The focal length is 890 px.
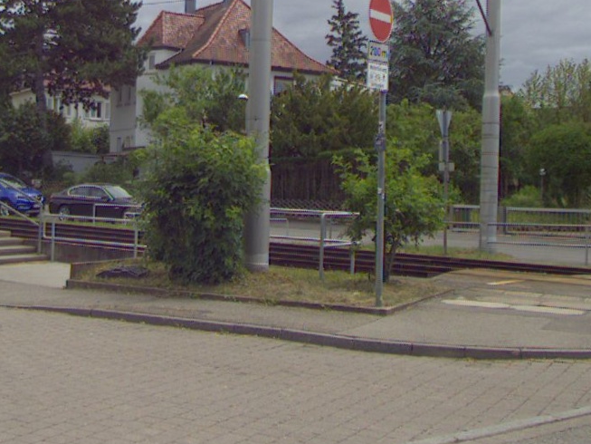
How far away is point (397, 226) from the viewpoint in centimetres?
1264

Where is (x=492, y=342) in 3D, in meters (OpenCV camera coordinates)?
(1.81, 1.08, 9.00)

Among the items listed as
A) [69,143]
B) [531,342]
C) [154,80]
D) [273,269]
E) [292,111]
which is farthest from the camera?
[69,143]

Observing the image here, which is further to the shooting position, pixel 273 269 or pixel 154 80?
pixel 154 80

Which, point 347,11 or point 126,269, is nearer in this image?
point 126,269

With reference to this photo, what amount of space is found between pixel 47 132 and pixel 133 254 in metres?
32.3

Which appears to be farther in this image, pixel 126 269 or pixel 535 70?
pixel 535 70

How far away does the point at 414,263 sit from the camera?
15.2 m

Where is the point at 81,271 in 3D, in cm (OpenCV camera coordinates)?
(-319, 72, 1306)

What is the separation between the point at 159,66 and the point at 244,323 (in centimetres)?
3953

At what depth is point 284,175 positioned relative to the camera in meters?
38.1

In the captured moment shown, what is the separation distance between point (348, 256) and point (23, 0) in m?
39.3

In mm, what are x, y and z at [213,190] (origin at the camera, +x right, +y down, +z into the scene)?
(-1111, -398, 11905)

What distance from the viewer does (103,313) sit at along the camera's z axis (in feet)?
33.7

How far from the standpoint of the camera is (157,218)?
501 inches

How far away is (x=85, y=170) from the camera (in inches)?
1662

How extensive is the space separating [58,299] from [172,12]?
1578 inches

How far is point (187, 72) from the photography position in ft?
135

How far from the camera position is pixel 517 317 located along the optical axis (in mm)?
10385

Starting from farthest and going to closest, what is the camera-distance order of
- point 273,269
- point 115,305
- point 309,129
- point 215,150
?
point 309,129, point 273,269, point 215,150, point 115,305

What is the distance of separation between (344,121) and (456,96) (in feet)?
60.8

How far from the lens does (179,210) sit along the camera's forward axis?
1225cm

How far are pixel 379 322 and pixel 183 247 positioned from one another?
3799mm
